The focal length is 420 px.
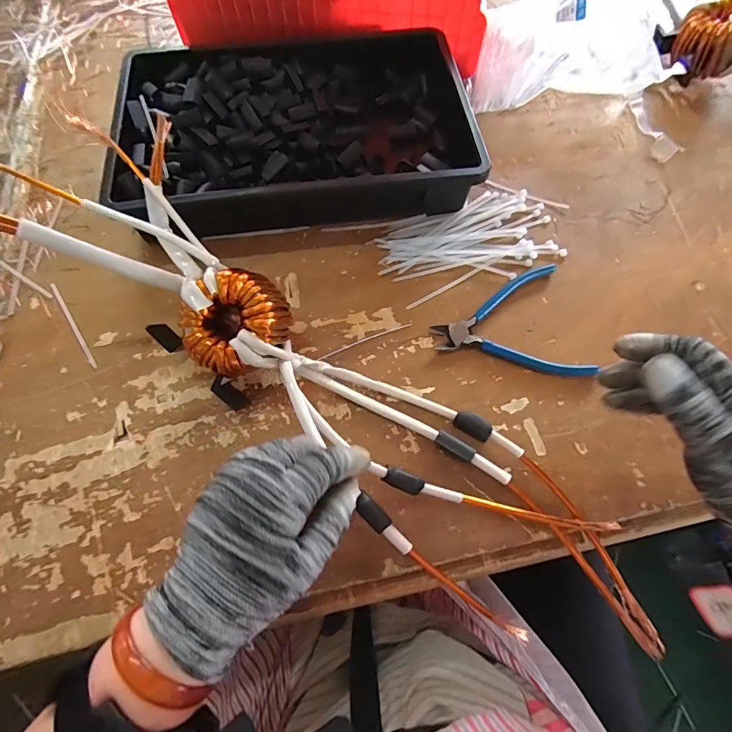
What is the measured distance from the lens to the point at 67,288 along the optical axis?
0.423 metres

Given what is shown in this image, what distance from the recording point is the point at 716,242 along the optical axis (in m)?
0.447

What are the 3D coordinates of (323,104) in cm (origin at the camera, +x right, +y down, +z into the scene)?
(-5.0, -30.8, 50.0)

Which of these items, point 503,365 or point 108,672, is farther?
point 503,365

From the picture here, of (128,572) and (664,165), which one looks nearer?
(128,572)

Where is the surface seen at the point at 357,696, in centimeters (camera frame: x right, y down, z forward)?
(-0.7, 27.5, 35.2)

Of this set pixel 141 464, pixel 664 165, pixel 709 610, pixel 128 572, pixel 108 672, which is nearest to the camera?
pixel 108 672

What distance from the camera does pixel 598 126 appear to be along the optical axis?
1.725 ft

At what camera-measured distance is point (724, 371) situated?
0.844 ft

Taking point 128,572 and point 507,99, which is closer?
point 128,572

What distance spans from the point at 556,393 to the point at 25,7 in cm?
90.2

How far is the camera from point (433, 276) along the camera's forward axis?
0.429 m

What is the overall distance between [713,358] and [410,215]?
0.301m

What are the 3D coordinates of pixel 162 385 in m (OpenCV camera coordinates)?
(-0.183, 0.018, 0.381)

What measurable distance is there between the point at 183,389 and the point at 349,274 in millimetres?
194

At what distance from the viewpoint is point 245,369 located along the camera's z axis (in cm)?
33.1

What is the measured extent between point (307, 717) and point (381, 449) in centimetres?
23.6

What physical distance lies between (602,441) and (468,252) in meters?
0.219

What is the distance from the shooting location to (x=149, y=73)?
47.5cm

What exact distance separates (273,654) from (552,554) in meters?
0.288

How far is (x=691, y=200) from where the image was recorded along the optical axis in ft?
1.542

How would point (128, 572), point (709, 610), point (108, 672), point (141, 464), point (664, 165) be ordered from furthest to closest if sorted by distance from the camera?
point (664, 165)
point (141, 464)
point (128, 572)
point (709, 610)
point (108, 672)

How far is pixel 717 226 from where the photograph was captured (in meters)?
0.455
